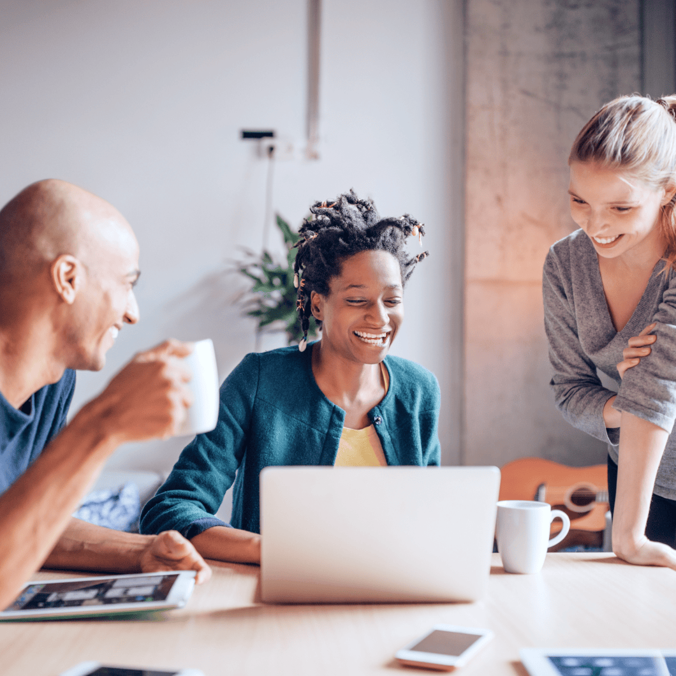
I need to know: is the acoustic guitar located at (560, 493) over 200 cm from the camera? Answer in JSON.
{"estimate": true}
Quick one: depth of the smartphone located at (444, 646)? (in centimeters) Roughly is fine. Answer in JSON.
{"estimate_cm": 113}
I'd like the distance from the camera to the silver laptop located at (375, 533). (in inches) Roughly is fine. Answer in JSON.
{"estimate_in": 48}
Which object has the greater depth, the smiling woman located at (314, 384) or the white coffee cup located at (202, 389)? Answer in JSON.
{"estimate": "smiling woman"}
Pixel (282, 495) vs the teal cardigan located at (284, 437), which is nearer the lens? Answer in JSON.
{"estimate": "pixel (282, 495)"}
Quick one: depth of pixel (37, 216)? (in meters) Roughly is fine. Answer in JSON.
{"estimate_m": 1.35}
